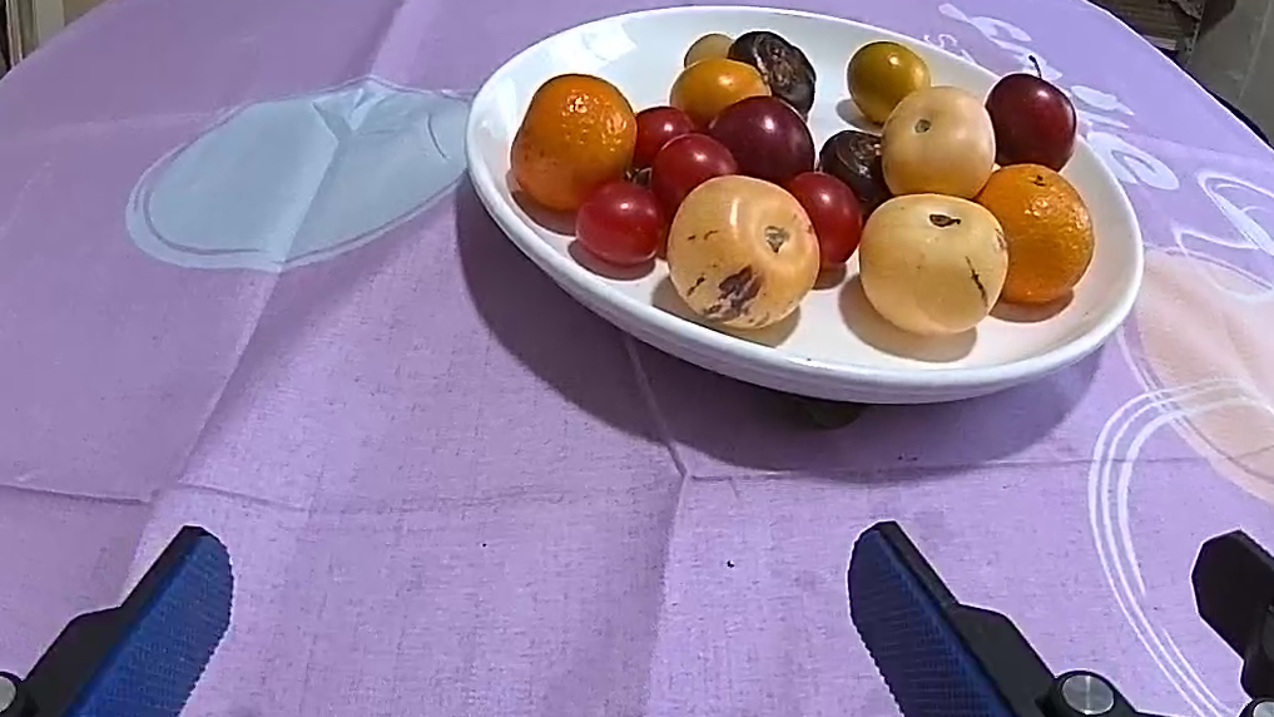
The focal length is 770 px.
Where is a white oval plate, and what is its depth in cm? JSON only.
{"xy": [854, 372], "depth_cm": 17.2}
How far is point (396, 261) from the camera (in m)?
0.269
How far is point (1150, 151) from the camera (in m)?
0.340
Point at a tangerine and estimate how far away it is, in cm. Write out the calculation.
Position in the image: (576, 136)
Edge pixels: (548, 207), (602, 79)
Apparent span = sqrt((602 - 548)^2 + (207 - 79)^2) = 139 px
Actual span: about 4.7 cm
Distance from the camera = focal length * actual span / apparent span = 770 * 4.7 / 139 = 26.0 cm
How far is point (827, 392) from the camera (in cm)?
18.4
